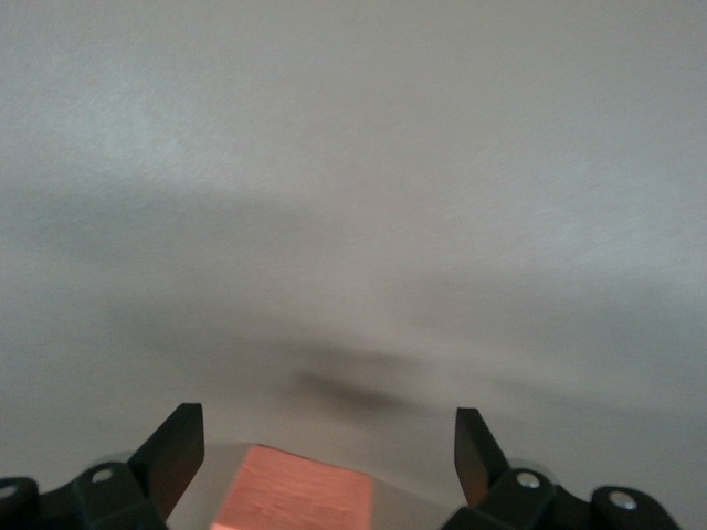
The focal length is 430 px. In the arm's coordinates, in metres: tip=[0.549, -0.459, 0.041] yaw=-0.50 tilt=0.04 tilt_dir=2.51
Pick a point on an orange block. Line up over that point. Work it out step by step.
Orange block: at (293, 502)
Spot straight below the gripper: (340, 388)
Error right in the image ≈ -0.020 m
Error up in the image ≈ -0.041 m
Image right, in the arm's axes = (cos(yaw), sin(yaw)) = (cos(-0.50), sin(-0.50)) = (0.878, -0.479)
Image up, in the arm's axes = (-sin(yaw), cos(yaw)) = (0.479, 0.878)
Move = error right × image right + error up × image up = -0.020 × (0.878, -0.479) + (-0.041) × (0.479, 0.878) = (-0.037, -0.026) m
Target = tip + move = (0.549, -0.459) + (-0.037, -0.026) = (0.512, -0.485) m
Length of the move = √((-0.037)² + (-0.026)²) = 0.045 m
Lined up already (within 0.02 m)? 0.045 ≥ 0.02, so no
